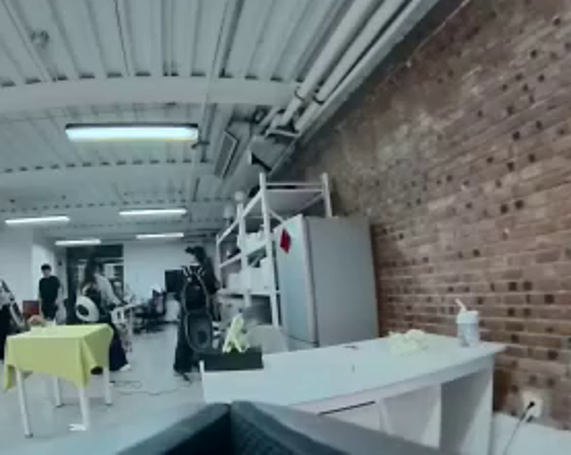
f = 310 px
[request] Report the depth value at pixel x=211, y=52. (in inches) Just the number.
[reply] 90.7
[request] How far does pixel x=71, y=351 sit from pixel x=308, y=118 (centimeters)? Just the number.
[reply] 266.6
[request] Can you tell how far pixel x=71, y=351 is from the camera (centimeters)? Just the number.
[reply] 176.8
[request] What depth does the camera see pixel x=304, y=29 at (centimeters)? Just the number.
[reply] 220.8
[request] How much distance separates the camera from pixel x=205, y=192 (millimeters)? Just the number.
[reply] 5010
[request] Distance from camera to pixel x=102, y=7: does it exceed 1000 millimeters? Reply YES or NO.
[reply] YES.
